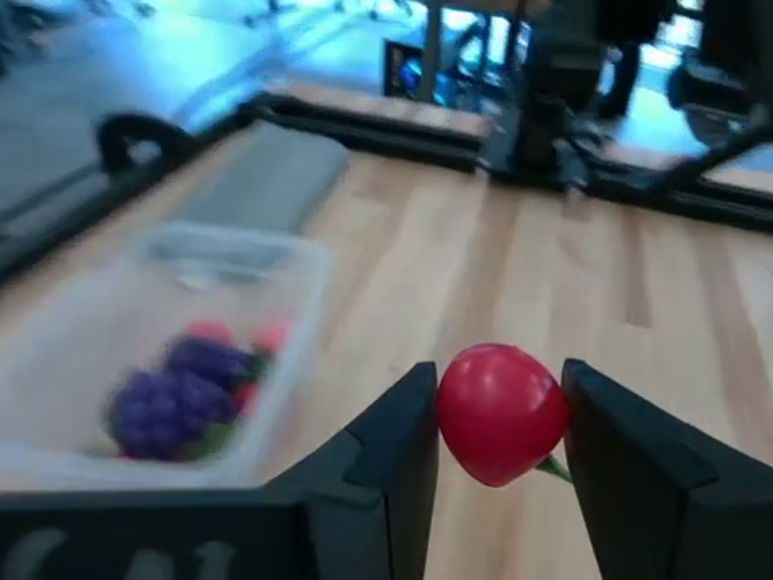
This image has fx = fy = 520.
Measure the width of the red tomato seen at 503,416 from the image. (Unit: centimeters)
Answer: approx. 2.3 cm
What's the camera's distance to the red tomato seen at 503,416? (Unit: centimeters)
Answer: approx. 8.9 cm
